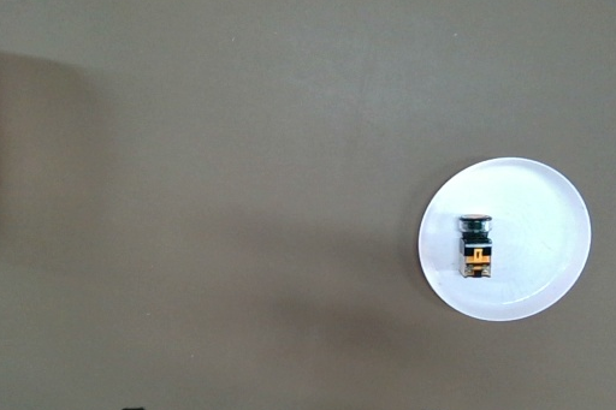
Q: Where along the depth axis is the white plate at pixel <540, 225>, counting from the camera? [inches] Roughly is fine. Answer in JSON.
A: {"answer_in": 20}
Q: Could you tell me the width of the white plate at pixel <540, 225>? [inches] Roughly is fine. Answer in JSON.
A: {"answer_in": 7}
